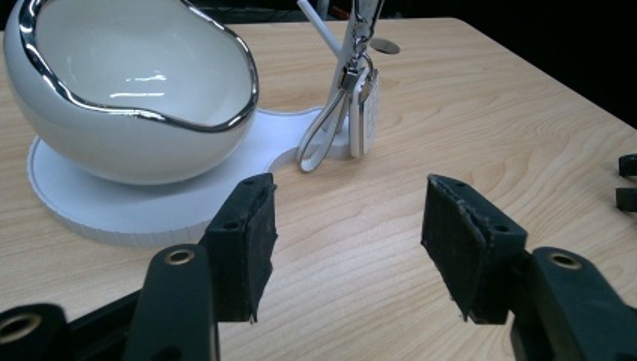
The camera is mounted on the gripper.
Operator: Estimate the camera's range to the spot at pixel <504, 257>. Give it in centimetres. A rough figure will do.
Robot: ~7 cm
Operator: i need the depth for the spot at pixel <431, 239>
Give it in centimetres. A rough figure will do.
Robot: ~10 cm
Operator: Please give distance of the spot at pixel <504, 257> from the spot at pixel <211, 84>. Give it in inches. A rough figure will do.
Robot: ~10 in
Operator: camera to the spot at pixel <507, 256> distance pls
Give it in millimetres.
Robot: ~71 mm
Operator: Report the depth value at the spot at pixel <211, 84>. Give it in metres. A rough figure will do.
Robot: ~0.26 m
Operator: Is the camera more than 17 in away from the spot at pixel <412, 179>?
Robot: No
